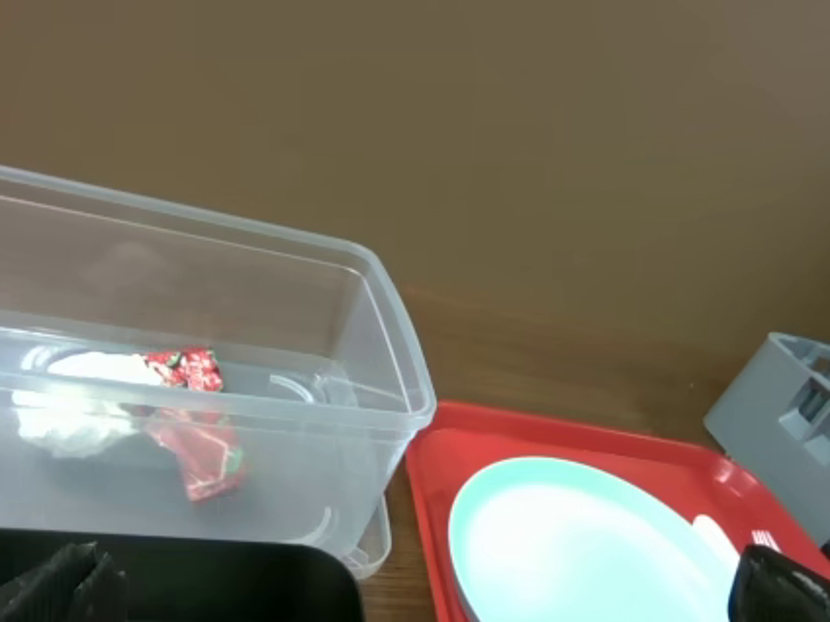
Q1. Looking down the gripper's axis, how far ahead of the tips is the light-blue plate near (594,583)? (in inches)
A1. 7.6

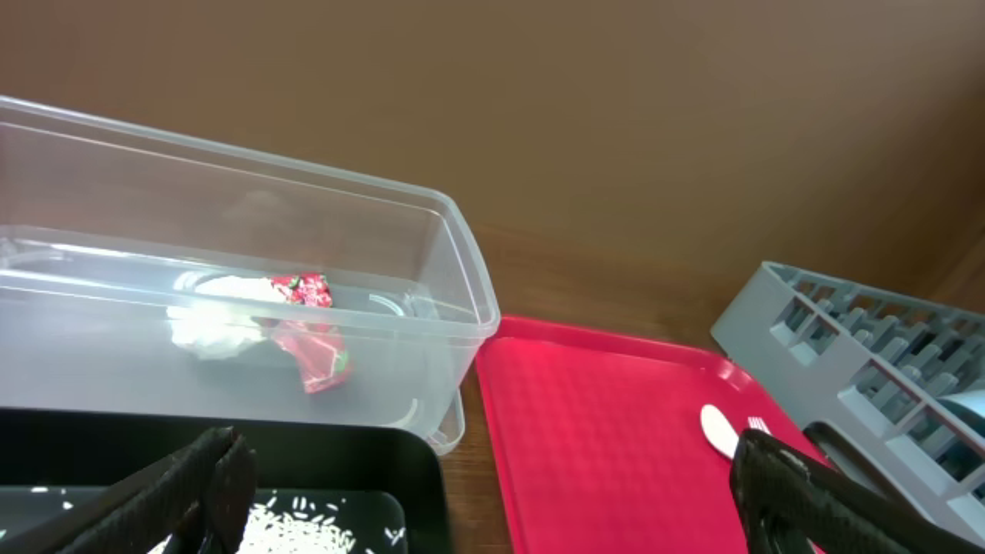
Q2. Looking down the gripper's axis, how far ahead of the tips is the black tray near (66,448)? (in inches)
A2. 3.6

